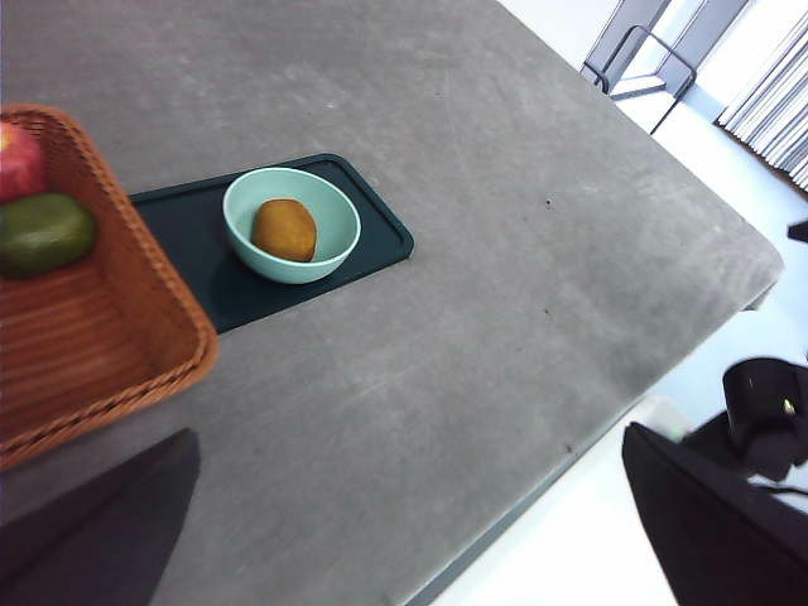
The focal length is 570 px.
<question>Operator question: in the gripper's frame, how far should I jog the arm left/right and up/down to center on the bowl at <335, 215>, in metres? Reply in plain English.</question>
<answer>In the gripper's frame, pointing the fingers straight at the bowl at <335, 215> calls for a shift of 0.076 m left and 0.042 m down.</answer>
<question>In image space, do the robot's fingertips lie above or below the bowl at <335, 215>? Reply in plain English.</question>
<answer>The robot's fingertips appear below the bowl at <335, 215> in the photo.</answer>
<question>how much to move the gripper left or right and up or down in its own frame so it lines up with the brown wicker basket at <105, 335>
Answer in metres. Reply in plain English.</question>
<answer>The sideways and vertical offset from the gripper's axis to the brown wicker basket at <105, 335> is 0.232 m left and 0.103 m down.</answer>
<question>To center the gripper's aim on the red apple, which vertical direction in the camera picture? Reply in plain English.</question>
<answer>To be aimed dead at the red apple, I should move in my camera view up.</answer>
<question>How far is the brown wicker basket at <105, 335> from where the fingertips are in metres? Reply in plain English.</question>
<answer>The distance separating the brown wicker basket from the fingertips is 0.387 m.</answer>
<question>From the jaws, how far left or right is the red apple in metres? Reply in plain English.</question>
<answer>To be in line with the red apple, the fingertips should slide 0.291 m left.</answer>
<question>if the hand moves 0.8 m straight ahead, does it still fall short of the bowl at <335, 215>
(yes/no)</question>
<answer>No.</answer>
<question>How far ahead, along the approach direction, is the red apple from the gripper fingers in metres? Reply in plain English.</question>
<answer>Ignoring sideways offset, the red apple is ahead of the fingertips along the gripper's axis by 0.331 m.</answer>
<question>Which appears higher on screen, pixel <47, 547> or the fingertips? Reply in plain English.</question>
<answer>In the picture, the fingertips appear higher than pixel <47, 547>.</answer>
